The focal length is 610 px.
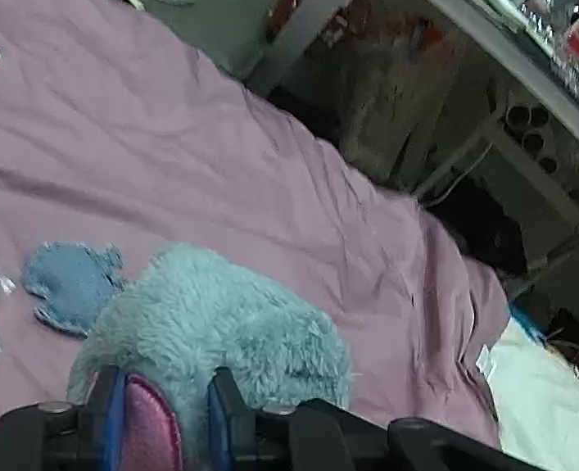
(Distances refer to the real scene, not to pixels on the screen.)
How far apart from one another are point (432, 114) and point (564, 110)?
0.350 meters

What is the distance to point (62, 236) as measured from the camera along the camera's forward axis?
0.378 m

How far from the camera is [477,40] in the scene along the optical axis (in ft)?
2.015

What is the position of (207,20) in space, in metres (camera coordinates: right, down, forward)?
(-0.104, -0.291, 0.785)

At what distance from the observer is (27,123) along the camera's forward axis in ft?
1.409

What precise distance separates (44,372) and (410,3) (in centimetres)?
86.6

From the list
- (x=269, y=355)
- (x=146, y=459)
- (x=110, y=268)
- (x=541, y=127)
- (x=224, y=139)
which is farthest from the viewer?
(x=541, y=127)

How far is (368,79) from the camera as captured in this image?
0.967 m

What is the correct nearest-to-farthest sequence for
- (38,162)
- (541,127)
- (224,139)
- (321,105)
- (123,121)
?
(38,162)
(123,121)
(224,139)
(541,127)
(321,105)

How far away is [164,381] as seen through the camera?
0.440 feet

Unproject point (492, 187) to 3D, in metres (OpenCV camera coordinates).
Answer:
(0.414, -0.095, 1.183)

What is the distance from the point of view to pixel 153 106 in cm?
53.0

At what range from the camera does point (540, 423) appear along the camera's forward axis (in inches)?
23.24

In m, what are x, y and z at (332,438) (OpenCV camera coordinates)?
(0.008, 0.032, 0.094)

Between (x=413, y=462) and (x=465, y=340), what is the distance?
52.3cm

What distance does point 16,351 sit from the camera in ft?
1.009

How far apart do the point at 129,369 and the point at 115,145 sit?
368 mm

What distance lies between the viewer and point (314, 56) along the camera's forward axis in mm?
876

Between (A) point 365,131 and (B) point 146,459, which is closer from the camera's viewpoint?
(B) point 146,459

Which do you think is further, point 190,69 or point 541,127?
point 541,127

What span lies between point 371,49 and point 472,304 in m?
0.509

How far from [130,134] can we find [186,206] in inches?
3.21

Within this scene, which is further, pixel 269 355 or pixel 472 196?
pixel 472 196
